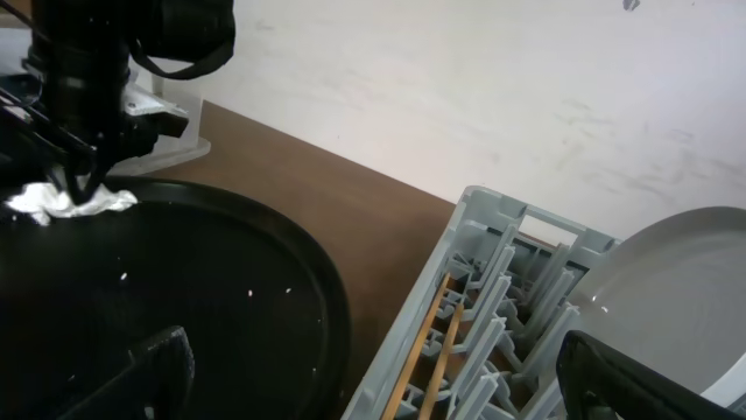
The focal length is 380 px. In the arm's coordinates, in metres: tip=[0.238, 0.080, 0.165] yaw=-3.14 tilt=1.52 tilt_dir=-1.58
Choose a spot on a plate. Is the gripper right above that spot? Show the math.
Plate: at (664, 280)
Spot straight below the gripper: below the image
Gap right in the image ≈ 0.248 m
Gap up in the image ≈ 0.168 m
Image right, in the arm's axes = (cos(yaw), sin(yaw)) = (cos(-3.14), sin(-3.14)) = (-1.000, -0.002)
Image up, in the arm's axes = (-sin(yaw), cos(yaw)) = (0.002, -1.000)
Move = gap right × image right + gap up × image up = 0.248 × (-1.000, -0.002) + 0.168 × (0.002, -1.000) = (-0.248, -0.168) m
New position = tip + move = (0.238, 0.080) + (-0.248, -0.168) = (-0.010, -0.088) m
Length of the move = √((-0.248)² + (-0.168)²) = 0.300 m
Lined up (within 0.02 m)? 0.300 ≥ 0.02, so no
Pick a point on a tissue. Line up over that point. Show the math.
Tissue: at (70, 202)
Spot straight below the gripper: below the image
Gap right in the image ≈ -0.253 m
Gap up in the image ≈ 0.240 m
Image right, in the arm's axes = (cos(yaw), sin(yaw)) = (cos(-3.14), sin(-3.14)) = (-1.000, -0.002)
Image up, in the arm's axes = (-sin(yaw), cos(yaw)) = (0.002, -1.000)
Move = gap right × image right + gap up × image up = -0.253 × (-1.000, -0.002) + 0.240 × (0.002, -1.000) = (0.253, -0.239) m
New position = tip + move = (0.238, 0.080) + (0.253, -0.239) = (0.491, -0.159) m
Length of the move = √(0.253² + (-0.239)²) = 0.348 m
Lined up before moving (within 0.02 m)? 0.348 ≥ 0.02, so no
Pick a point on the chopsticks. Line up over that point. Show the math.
Chopsticks: at (441, 363)
Spot straight below the gripper: below the image
Gap right in the image ≈ 0.096 m
Gap up in the image ≈ 0.143 m
Image right, in the arm's axes = (cos(yaw), sin(yaw)) = (cos(-3.14), sin(-3.14)) = (-1.000, -0.002)
Image up, in the arm's axes = (-sin(yaw), cos(yaw)) = (0.002, -1.000)
Move = gap right × image right + gap up × image up = 0.096 × (-1.000, -0.002) + 0.143 × (0.002, -1.000) = (-0.096, -0.143) m
New position = tip + move = (0.238, 0.080) + (-0.096, -0.143) = (0.142, -0.063) m
Length of the move = √((-0.096)² + (-0.143)²) = 0.172 m
Lined up before moving (within 0.02 m)? 0.172 ≥ 0.02, so no
